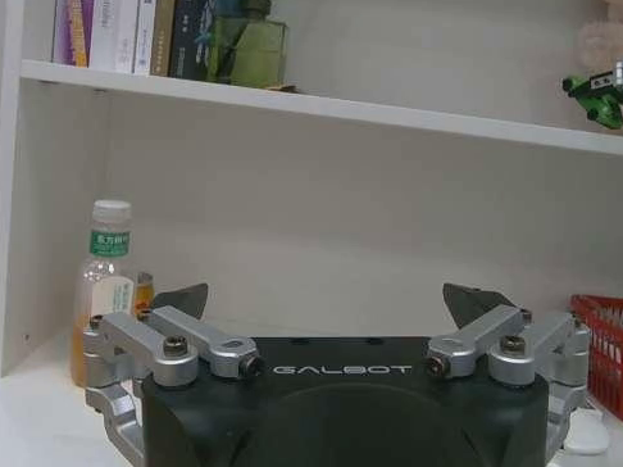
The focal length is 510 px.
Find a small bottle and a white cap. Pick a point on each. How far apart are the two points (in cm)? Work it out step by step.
Small bottle: pixel (103, 285), depth ≈ 54.2 cm
White cap: pixel (109, 212), depth ≈ 54.6 cm
Gap in the image plane ≈ 7.9 cm
Depth gap = 54.6 − 54.2 = 0.4 cm
Distance = √(gap in the image plane² + depth gap²) = √(7.9² + 0.4²) = 7.9 cm
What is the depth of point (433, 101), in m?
0.744
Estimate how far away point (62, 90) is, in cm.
60.4
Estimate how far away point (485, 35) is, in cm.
73.2
